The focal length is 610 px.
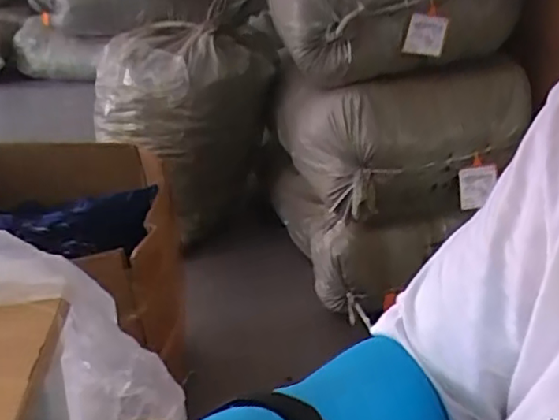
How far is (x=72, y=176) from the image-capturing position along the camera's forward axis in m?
1.100

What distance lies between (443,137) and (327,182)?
0.261 metres

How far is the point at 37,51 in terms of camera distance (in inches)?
69.53

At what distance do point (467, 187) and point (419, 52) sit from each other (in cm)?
30.8

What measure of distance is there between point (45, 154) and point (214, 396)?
0.704 meters

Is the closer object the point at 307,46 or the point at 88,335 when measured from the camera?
the point at 88,335

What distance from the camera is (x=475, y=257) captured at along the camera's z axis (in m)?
0.343

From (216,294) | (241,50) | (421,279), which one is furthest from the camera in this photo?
(216,294)

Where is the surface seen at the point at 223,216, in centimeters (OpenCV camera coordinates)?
(-15.6, 1.8, 169.3)

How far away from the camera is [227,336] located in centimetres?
149.1

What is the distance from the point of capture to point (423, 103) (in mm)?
1290

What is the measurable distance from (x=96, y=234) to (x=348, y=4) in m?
0.752

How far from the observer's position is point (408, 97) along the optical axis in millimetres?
1279

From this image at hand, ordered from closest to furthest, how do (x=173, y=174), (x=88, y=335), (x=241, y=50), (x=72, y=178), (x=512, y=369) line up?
(x=512, y=369) < (x=88, y=335) < (x=72, y=178) < (x=241, y=50) < (x=173, y=174)

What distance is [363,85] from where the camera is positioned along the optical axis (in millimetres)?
1219

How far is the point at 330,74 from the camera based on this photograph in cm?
127.6

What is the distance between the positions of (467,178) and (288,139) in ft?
1.348

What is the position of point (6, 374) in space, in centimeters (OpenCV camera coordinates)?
(-16.1, 9.7, 35.8)

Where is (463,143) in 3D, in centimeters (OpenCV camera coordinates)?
(38.8, -14.0, 129.4)

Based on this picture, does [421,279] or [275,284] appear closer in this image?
[421,279]

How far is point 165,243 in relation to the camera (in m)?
0.988

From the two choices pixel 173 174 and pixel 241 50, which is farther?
pixel 173 174

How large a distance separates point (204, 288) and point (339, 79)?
761 mm
